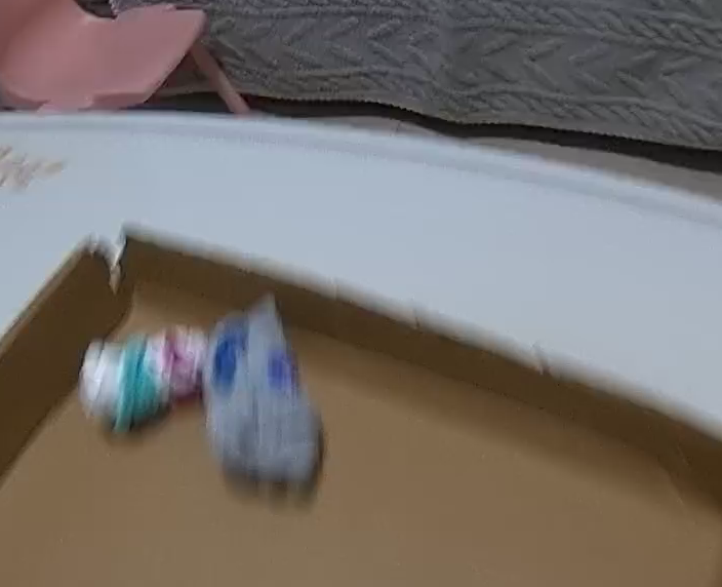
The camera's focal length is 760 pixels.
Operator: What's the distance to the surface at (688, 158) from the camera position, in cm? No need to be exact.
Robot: 114 centimeters
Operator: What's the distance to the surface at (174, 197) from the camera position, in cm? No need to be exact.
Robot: 48 centimeters
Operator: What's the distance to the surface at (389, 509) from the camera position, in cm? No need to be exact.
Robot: 33 centimeters
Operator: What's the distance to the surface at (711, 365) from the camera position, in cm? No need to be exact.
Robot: 37 centimeters
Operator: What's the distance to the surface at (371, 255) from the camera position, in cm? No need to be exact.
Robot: 43 centimeters
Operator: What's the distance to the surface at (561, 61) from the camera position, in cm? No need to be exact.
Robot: 100 centimeters
